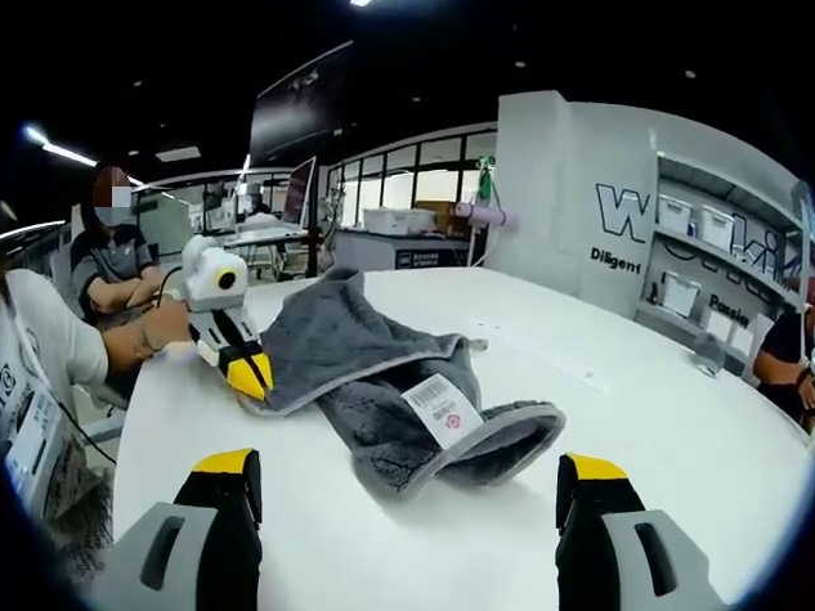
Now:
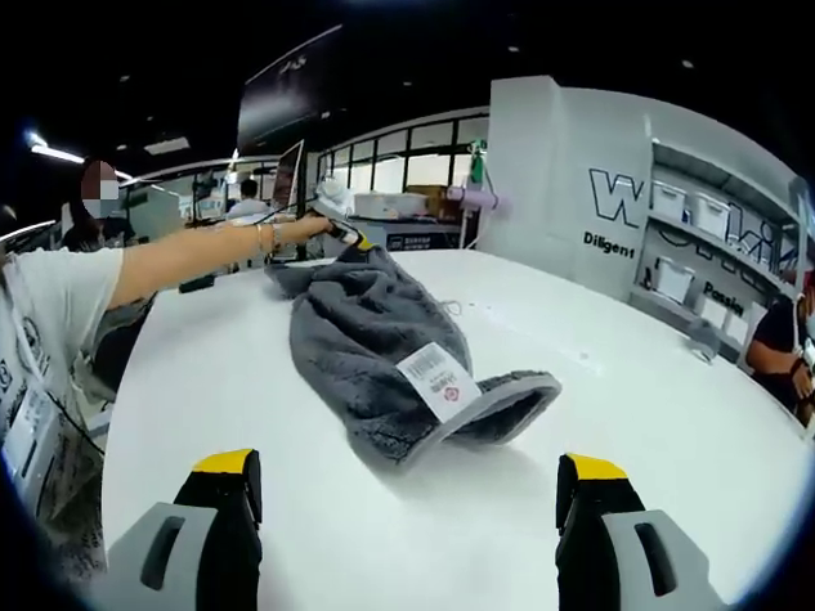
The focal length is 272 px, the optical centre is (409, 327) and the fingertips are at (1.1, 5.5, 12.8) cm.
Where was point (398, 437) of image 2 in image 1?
[400, 463]
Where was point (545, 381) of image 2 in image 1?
[547, 410]
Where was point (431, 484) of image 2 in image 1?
[433, 513]
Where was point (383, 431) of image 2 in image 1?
[385, 457]
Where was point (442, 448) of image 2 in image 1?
[445, 476]
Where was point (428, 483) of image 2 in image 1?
[429, 512]
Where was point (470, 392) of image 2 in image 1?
[472, 420]
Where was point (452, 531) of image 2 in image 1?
[452, 557]
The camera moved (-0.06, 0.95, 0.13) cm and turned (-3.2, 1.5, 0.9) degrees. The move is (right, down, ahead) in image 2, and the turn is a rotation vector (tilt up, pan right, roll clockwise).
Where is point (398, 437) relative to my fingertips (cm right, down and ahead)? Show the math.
Same point in image 1: (400, 463)
Lens distortion: small
With the camera's turn undone = (400, 463) rotated by (3.2, -1.5, -0.9) degrees = (395, 445)
Parallax in y = 445 - 437 = 8 px, too small to triangulate
Depth ~ 17.8 cm
Right of the camera ~ -0.8 cm
Down from the camera ~ 7.6 cm
From the fingertips = (right, down, depth) - fingertips = (-0.8, 7.6, 17.8) - (1.1, 5.5, 12.8) = (-1.9, 2.1, 5.0) cm
Is that point where the fingertips would close? no
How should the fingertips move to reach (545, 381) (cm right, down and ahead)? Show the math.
Same point in image 1: (547, 410)
Lens distortion: too large to triangulate
Depth ~ 14.1 cm
Right of the camera ~ 7.8 cm
Down from the camera ~ 3.1 cm
From the fingertips = (right, down, depth) - fingertips = (7.8, 3.1, 14.1) - (1.1, 5.5, 12.8) = (6.7, -2.4, 1.3) cm
Is that point where the fingertips would close? no
